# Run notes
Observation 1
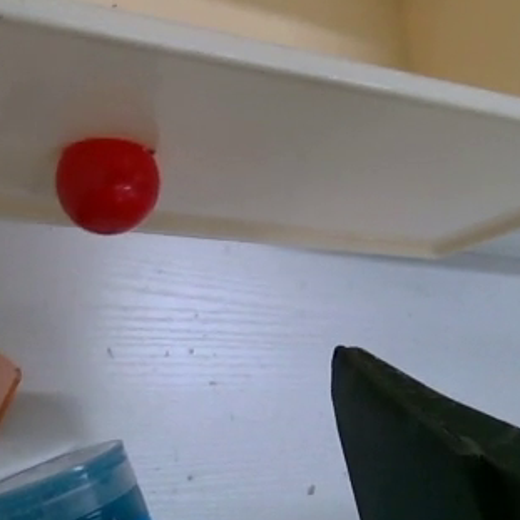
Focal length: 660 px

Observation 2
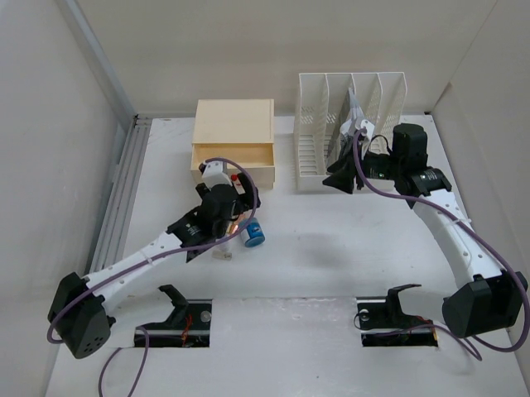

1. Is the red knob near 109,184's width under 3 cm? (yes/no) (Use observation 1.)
Yes.
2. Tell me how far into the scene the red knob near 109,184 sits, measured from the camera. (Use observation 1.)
11.3 cm.
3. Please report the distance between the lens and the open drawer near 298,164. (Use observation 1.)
12.8 cm.
